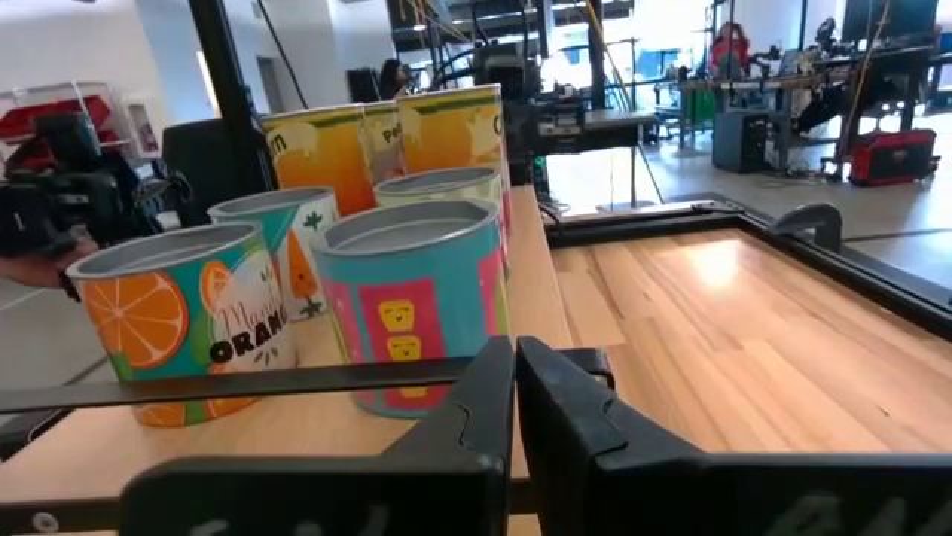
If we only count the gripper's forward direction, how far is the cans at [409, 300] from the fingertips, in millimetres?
The cans at [409, 300] is 45 mm ahead.
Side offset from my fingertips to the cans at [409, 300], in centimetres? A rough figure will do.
From here, 3 cm left.
